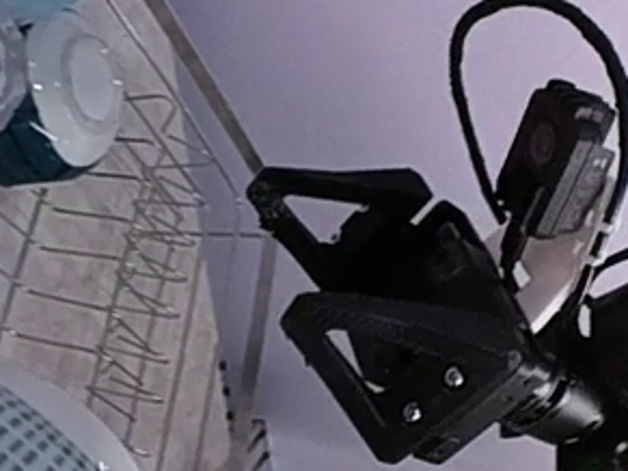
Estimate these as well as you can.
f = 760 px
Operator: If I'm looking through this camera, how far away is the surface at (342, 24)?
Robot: 740 millimeters or so.
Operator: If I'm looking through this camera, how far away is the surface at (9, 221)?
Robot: 429 millimeters or so.
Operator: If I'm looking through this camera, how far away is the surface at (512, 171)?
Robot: 287 millimeters or so.
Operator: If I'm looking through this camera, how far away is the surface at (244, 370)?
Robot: 794 millimeters or so.
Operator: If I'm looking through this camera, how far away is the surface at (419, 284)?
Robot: 315 millimeters or so.
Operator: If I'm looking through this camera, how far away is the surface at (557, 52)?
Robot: 688 millimeters or so.
